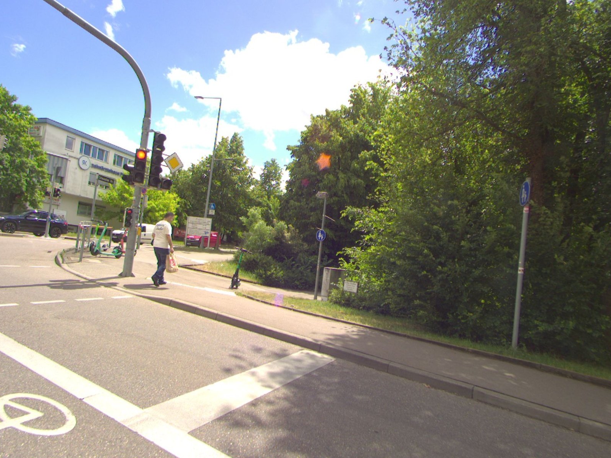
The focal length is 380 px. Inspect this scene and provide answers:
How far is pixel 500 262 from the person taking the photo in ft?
25.6

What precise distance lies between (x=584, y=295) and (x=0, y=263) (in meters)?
13.0

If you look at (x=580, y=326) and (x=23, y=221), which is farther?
(x=23, y=221)

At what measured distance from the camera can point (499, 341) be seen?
7637 millimetres

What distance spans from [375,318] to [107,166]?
4365 centimetres

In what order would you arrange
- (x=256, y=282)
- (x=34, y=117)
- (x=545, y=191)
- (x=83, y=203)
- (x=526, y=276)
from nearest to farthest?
(x=526, y=276) < (x=545, y=191) < (x=256, y=282) < (x=34, y=117) < (x=83, y=203)

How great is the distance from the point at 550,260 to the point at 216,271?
1309 centimetres

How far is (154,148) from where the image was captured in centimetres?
947

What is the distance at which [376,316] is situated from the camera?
33.1 ft

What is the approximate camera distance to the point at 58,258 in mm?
10795

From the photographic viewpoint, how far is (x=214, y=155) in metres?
25.4

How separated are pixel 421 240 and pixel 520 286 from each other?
208 centimetres

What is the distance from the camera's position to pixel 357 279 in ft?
44.0

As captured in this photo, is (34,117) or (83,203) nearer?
(34,117)

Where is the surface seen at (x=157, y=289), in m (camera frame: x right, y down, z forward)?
(-3.32, 1.31, 8.29)

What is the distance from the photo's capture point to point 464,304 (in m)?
7.76

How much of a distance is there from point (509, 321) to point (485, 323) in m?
0.58

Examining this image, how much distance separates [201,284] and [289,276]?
358 inches

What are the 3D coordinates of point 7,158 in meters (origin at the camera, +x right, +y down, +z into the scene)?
(-22.99, -5.21, 28.08)

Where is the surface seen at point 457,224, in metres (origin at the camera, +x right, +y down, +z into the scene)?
(3.21, -0.09, 8.19)

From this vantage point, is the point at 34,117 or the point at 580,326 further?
the point at 34,117

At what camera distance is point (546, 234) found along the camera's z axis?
285 inches

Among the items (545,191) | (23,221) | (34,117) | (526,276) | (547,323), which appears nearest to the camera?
(526,276)
